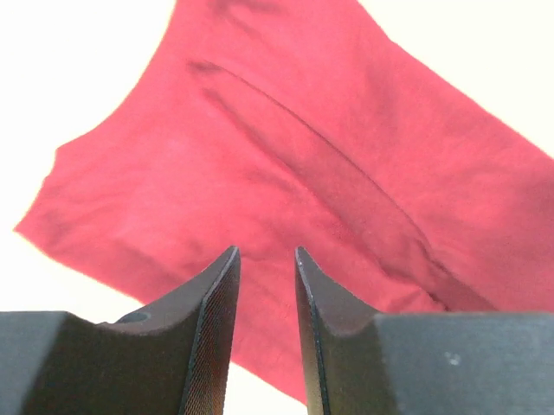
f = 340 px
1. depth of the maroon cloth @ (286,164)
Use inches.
From the lens, the maroon cloth @ (286,164) is about 9 in away.
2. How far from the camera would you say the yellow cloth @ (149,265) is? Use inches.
I don't see the yellow cloth anywhere in the frame.
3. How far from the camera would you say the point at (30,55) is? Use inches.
The distance between the camera and the point at (30,55) comes out to 9 in.
